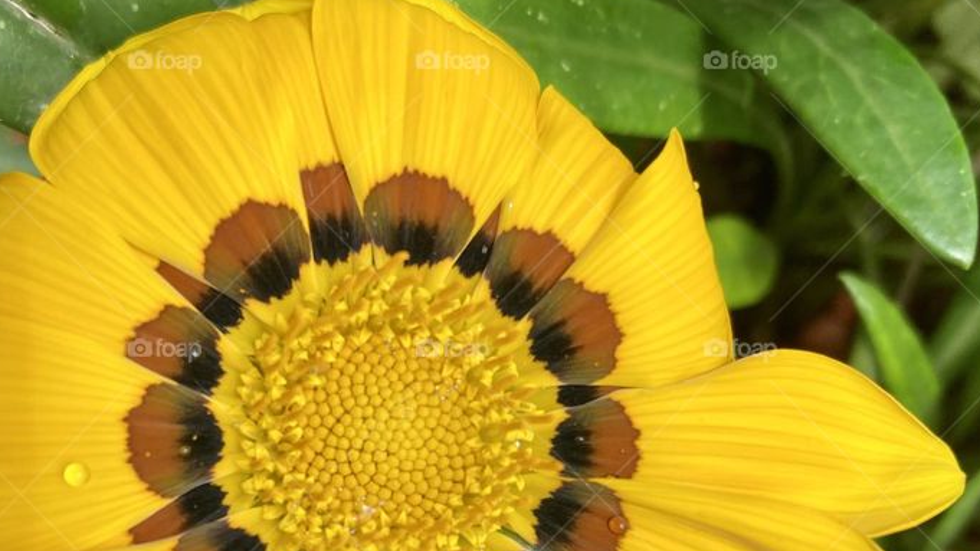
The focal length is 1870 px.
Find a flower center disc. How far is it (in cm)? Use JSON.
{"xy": [384, 416], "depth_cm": 14.2}
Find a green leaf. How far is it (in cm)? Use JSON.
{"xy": [618, 58], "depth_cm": 15.0}
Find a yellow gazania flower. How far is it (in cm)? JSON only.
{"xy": [374, 486], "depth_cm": 14.3}
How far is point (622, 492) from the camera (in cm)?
14.8
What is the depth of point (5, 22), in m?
0.138
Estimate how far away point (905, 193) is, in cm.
14.2
